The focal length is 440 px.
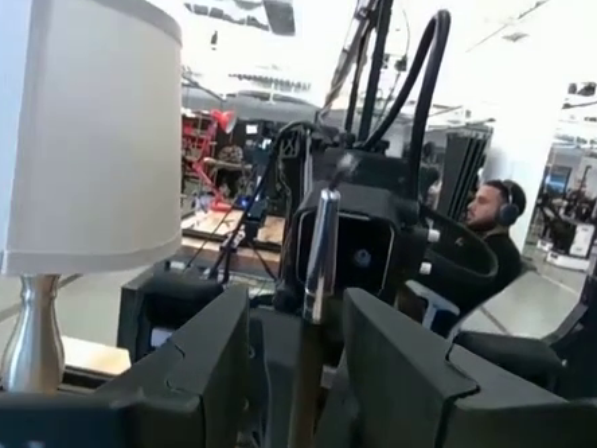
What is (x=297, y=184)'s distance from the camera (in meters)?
0.535

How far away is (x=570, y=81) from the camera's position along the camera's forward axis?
4.828m

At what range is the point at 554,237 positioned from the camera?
5.113 metres

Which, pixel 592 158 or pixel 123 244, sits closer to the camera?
pixel 123 244

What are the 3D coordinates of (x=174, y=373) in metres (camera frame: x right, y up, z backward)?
(-0.018, -0.022, -0.061)

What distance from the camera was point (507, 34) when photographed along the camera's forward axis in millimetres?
4735

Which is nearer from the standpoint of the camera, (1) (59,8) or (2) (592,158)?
(1) (59,8)

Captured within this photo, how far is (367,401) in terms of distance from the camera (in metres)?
0.090

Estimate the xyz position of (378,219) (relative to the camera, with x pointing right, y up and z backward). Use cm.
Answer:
(3.5, 0.2, -19.6)

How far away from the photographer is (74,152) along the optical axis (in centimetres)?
29.6

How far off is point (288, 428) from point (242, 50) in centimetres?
494.0

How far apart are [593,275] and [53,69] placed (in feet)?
1.912

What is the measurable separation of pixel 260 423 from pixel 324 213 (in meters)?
0.095

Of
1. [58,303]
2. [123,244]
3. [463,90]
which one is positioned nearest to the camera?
[123,244]

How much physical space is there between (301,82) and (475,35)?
6.154ft

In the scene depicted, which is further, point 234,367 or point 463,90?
point 463,90

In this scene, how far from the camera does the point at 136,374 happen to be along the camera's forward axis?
0.060 meters

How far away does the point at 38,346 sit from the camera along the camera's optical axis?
40.1 cm

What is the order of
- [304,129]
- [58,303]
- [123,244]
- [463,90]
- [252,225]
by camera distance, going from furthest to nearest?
[463,90], [58,303], [252,225], [304,129], [123,244]

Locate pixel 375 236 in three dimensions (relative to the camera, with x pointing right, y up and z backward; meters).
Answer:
(0.034, -0.006, -0.199)

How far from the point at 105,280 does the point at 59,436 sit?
362.5cm

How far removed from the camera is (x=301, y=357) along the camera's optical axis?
0.563 feet

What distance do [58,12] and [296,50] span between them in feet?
15.326
